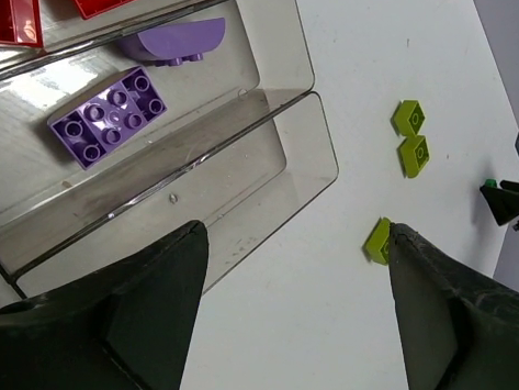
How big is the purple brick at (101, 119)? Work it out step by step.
Actual size: about 6.0 cm
Endpoints: (65, 145), (151, 84)
Apparent size = sqrt((151 - 65)^2 + (145 - 84)^2) = 105 px
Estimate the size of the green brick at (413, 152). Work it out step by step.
Actual size: about 4.4 cm
Endpoints: (410, 137), (418, 171)
Apparent size = sqrt((418 - 410)^2 + (171 - 137)^2) = 35 px
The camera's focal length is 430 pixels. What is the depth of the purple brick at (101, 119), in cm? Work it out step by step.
Distance = focal length * actual size / apparent size = 430 * 6.0 / 105 = 24.6 cm
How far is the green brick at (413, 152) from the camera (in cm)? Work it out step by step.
Distance = focal length * actual size / apparent size = 430 * 4.4 / 35 = 54.1 cm
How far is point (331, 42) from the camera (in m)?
0.418
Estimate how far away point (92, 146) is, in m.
0.242
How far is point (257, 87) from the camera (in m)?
0.356
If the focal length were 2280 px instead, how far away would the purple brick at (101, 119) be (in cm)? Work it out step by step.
Distance = focal length * actual size / apparent size = 2280 * 6.0 / 105 = 130.3 cm
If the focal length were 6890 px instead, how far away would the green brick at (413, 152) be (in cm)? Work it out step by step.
Distance = focal length * actual size / apparent size = 6890 * 4.4 / 35 = 866.2 cm
